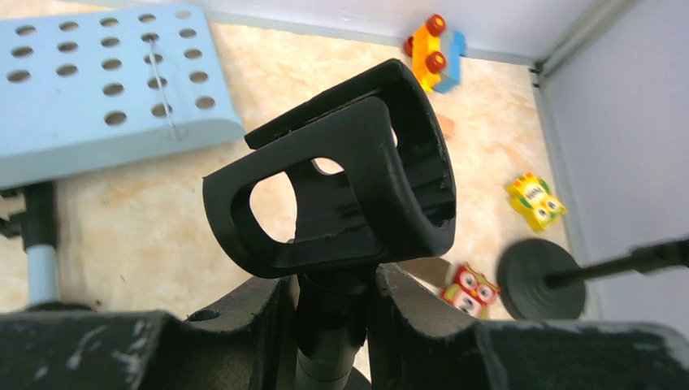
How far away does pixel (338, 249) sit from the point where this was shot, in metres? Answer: About 0.08 metres.
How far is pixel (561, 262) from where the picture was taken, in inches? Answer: Maybe 16 inches.
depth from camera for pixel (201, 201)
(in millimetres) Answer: About 385 millimetres.
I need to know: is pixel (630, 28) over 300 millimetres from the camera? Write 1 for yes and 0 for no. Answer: 1
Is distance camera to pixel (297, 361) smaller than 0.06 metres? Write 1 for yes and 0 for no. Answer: 0
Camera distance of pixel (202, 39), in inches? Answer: Estimated at 16 inches.
